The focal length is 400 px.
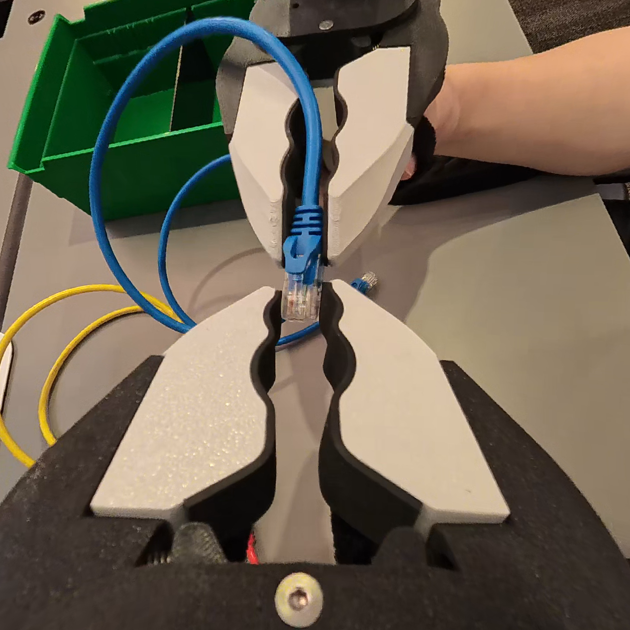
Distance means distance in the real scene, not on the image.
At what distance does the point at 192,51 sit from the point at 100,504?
47.1 centimetres

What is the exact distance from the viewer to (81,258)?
1.398 ft

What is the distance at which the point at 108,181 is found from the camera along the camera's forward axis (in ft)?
1.221

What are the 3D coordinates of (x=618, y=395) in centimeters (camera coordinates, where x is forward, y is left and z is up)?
(28.4, -20.8, -5.6)

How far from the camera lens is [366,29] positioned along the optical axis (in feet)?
0.532

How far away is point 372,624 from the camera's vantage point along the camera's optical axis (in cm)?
4.7

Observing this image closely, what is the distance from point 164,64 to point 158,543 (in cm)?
54.5

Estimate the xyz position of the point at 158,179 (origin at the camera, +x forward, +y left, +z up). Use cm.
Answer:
(37.4, 14.7, 12.6)

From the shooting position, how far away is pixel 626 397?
11.13 inches

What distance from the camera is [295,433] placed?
0.315 m

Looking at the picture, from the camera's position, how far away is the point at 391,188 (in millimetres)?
142

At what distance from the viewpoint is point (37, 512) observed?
61 millimetres

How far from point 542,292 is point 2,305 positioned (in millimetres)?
525

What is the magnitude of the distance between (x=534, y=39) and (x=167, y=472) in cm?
172.7

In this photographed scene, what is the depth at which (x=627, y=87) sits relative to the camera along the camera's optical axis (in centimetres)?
29.4

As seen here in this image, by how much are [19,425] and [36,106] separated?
0.997ft

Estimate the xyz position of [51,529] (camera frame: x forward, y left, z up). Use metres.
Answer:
(0.059, 0.039, -0.032)
